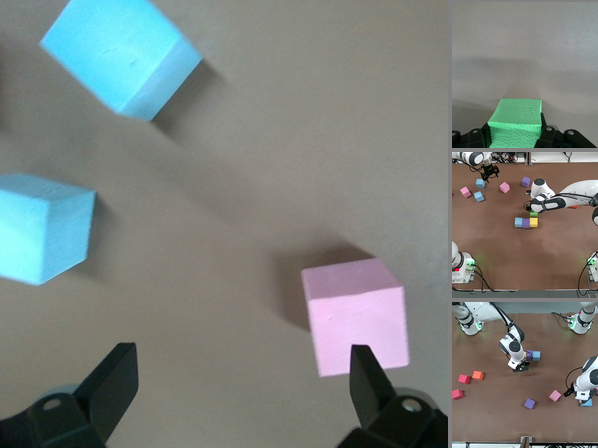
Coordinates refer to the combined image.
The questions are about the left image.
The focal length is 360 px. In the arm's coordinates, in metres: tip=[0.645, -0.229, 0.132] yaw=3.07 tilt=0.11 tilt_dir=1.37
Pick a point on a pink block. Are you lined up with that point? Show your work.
Pink block: at (355, 315)
Spot straight below the gripper: (255, 271)
Error right in the image ≈ 0.069 m
Error up in the image ≈ -0.013 m
Image right, in the arm's axes = (cos(yaw), sin(yaw)) = (cos(3.07), sin(3.07)) = (-0.997, 0.072)
Image up, in the arm's axes = (-sin(yaw), cos(yaw)) = (-0.072, -0.997)
Move = error right × image right + error up × image up = 0.069 × (-0.997, 0.072) + (-0.013) × (-0.072, -0.997) = (-0.068, 0.018) m
Goal = tip + move = (0.645, -0.229) + (-0.068, 0.018) = (0.577, -0.211) m
Length of the move = √((-0.068)² + 0.018²) = 0.070 m
Lined up (within 0.02 m)? 0.070 ≥ 0.02, so no
